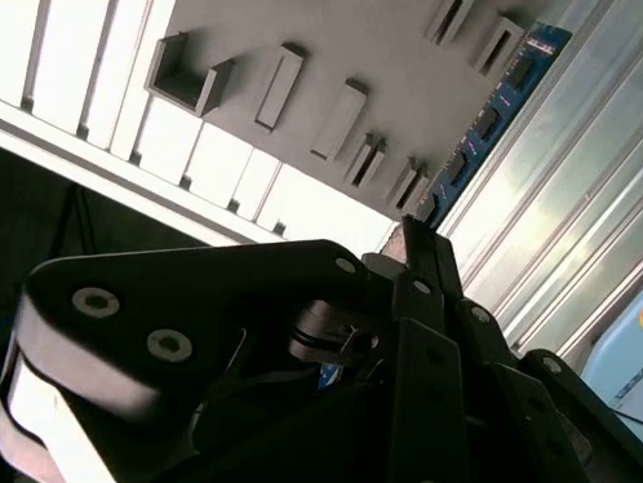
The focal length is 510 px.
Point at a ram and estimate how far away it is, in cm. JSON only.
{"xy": [497, 107], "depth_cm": 15.7}
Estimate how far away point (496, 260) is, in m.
0.43
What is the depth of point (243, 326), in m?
0.10
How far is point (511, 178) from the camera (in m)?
0.39
